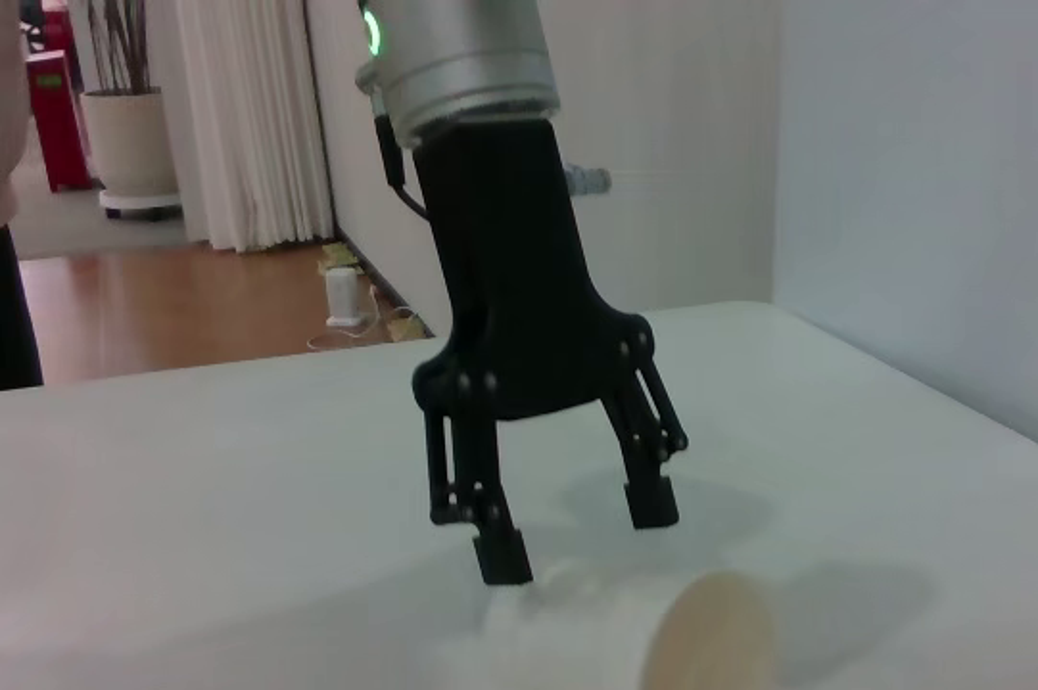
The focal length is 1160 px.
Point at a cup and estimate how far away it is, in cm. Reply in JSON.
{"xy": [655, 662], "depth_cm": 34.6}
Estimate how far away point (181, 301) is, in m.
2.531
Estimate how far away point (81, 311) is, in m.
2.481
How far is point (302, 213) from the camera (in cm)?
285.9
